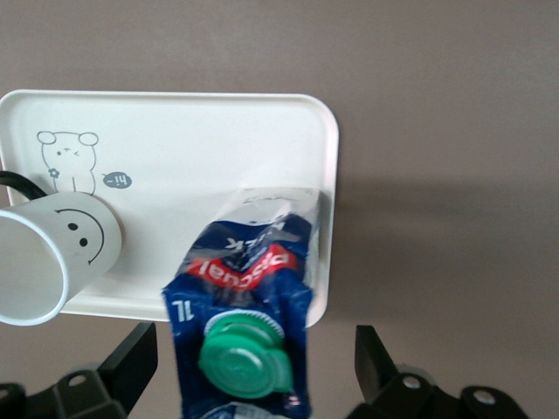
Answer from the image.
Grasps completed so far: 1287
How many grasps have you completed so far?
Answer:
I have completed 1287 grasps so far.
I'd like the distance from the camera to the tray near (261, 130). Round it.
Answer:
I'd say 29 cm.
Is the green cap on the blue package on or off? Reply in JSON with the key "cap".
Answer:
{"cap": "on"}
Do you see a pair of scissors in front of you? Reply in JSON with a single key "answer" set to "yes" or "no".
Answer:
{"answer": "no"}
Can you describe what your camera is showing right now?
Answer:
A white tray with a cartoon animal drawing sits on a plain brownish-grey surface, with a white mug with a smiley face on its left and a blue package with a green cap at its lower edge, and black gripper fingers at the bottom of the view.
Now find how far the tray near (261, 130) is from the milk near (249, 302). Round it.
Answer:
roughly 19 cm
